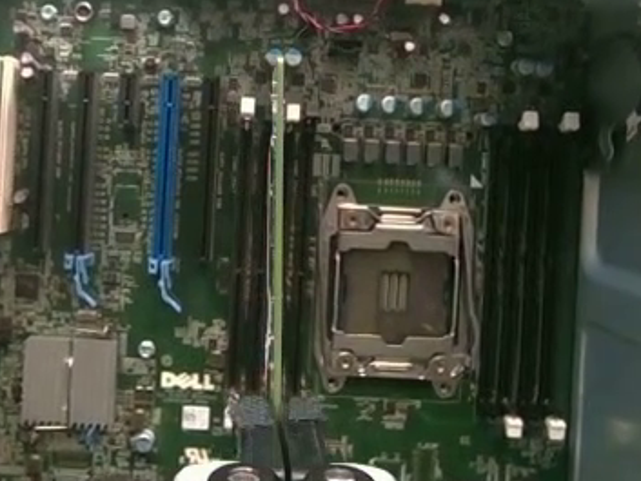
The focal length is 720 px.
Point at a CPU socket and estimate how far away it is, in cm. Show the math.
Location: (396, 294)
Edges: (393, 377), (401, 207)
Apparent span = √((401 - 393)² + (377 - 207)²) = 170 px
Physical span ≈ 8.4 cm
Depth = focal length × physical span / apparent span = 720 × 8.4 / 170 = 35.6 cm
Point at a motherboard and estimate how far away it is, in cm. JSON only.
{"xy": [171, 167], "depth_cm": 35.0}
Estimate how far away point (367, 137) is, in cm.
35.7
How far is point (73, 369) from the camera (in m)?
0.348
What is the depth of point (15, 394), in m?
0.355
